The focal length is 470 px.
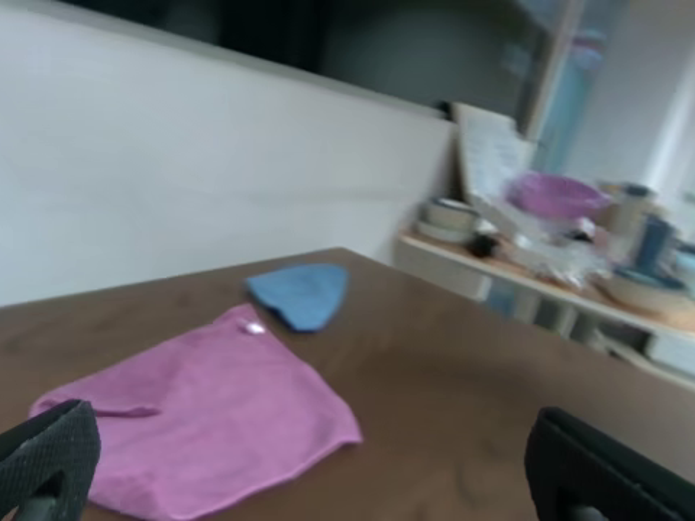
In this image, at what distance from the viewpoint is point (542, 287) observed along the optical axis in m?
1.24

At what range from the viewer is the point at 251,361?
56.6cm

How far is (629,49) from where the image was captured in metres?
2.49

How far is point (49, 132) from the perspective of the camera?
1.898ft

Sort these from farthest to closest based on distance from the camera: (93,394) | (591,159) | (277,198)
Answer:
(591,159)
(277,198)
(93,394)

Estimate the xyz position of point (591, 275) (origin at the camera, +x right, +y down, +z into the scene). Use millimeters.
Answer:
(648, 41, 1307)

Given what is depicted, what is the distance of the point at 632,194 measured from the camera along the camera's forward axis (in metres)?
1.71

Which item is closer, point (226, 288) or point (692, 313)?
point (226, 288)

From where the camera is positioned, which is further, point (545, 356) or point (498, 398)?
point (545, 356)

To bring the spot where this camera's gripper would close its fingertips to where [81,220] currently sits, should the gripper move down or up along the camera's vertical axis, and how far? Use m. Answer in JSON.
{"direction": "up", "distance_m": 0.091}

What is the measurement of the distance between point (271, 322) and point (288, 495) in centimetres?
32.1

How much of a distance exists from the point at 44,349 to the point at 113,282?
0.806ft

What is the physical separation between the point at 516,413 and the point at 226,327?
39.4 centimetres

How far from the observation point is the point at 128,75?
25.11 inches

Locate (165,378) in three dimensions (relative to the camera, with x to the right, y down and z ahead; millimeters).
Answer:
(-194, 126, 485)

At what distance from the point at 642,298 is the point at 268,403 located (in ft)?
3.53

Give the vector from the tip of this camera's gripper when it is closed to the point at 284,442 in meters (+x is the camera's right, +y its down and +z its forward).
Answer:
(-0.052, 0.140, 0.350)

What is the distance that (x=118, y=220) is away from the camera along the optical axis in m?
0.69

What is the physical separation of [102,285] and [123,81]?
0.31 metres

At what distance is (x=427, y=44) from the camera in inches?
58.16

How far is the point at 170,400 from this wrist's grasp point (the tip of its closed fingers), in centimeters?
41.2

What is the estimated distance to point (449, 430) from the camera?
1.792ft

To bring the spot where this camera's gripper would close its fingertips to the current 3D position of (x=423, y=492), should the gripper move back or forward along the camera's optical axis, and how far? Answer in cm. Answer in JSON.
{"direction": "forward", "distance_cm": 34.6}

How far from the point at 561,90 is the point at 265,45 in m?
1.89

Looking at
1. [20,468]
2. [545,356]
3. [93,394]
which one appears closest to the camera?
[20,468]

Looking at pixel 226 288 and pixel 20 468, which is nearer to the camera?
pixel 20 468

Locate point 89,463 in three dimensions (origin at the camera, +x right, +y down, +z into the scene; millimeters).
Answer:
(-52, 41, 89)
